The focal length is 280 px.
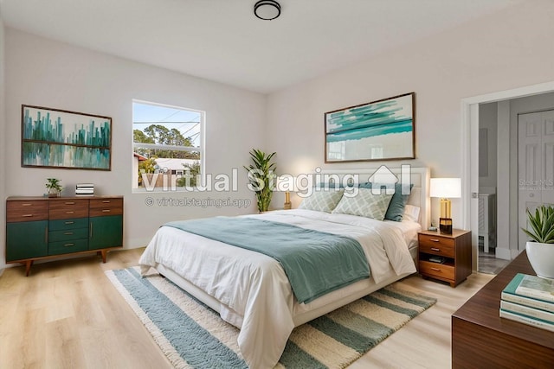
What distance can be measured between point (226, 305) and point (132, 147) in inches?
129

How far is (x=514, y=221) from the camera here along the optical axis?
3.85 metres

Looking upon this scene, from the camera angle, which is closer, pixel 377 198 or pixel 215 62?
pixel 377 198

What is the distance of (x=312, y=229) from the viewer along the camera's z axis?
8.82 ft

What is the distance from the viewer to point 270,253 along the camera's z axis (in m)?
1.90

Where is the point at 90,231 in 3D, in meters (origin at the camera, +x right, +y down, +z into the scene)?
(-2.37, 0.59, 3.52)

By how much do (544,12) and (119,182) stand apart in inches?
211

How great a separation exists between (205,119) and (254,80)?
114cm

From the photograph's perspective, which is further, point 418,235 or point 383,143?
point 383,143

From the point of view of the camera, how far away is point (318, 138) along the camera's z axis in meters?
4.78

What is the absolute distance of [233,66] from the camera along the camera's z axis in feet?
14.3

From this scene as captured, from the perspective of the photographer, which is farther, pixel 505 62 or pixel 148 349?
pixel 505 62

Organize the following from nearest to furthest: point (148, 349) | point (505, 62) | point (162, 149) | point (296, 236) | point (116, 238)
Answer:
point (148, 349)
point (296, 236)
point (505, 62)
point (116, 238)
point (162, 149)

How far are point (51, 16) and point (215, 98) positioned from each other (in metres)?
2.47

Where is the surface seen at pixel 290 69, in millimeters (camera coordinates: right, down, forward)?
(217, -1862, 4480)

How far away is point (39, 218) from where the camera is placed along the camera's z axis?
3180 mm

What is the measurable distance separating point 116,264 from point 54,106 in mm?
2219

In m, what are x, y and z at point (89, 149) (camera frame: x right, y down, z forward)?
(-2.62, -0.50, 3.87)

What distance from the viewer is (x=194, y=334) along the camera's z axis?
196cm

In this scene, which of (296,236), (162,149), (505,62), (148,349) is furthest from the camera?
(162,149)

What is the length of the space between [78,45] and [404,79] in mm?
4389

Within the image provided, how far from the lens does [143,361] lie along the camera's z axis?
1.69 meters

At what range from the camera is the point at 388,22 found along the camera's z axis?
3.11 m
